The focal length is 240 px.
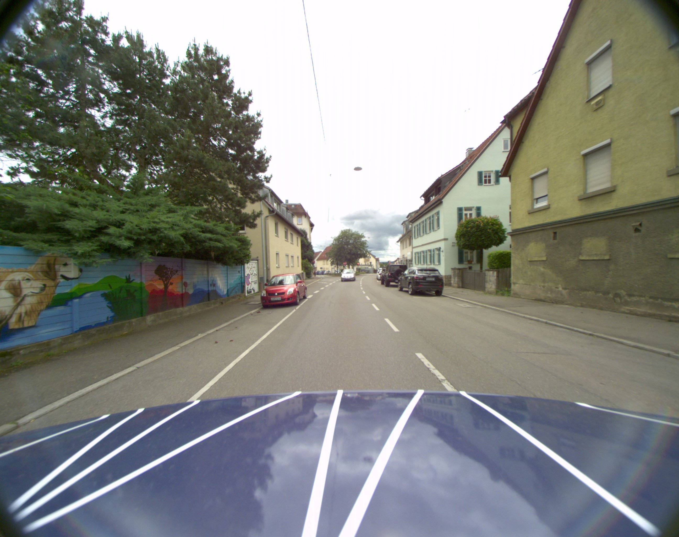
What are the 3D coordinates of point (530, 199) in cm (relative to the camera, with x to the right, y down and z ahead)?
(809, -305, 1016)

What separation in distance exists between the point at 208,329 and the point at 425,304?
873 cm

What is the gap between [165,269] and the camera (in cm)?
794

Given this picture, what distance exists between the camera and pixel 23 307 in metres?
4.38

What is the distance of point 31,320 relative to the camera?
176 inches

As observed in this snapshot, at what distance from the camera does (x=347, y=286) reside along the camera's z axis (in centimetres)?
2163

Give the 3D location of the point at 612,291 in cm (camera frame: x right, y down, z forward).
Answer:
(818, 62, 717)

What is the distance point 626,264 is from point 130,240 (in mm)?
13139

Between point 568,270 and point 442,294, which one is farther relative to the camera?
point 442,294

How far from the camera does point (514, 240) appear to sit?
11.2 m

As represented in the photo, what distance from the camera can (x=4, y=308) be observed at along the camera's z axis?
4.14 meters

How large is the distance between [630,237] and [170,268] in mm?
14105

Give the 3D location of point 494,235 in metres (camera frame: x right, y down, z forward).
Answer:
(10.07, -2.31, 15.58)

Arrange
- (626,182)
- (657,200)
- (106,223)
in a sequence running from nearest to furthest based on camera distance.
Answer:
(106,223) < (657,200) < (626,182)

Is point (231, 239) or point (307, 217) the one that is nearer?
point (231, 239)

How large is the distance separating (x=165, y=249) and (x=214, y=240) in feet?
4.50

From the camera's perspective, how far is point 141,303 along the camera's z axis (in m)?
6.91

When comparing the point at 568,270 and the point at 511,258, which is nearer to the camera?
the point at 568,270

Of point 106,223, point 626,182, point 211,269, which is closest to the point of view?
point 106,223

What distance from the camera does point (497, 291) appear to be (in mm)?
12740

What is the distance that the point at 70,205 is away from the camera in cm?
539

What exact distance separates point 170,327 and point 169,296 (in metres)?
1.15

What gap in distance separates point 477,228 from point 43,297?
1880 cm
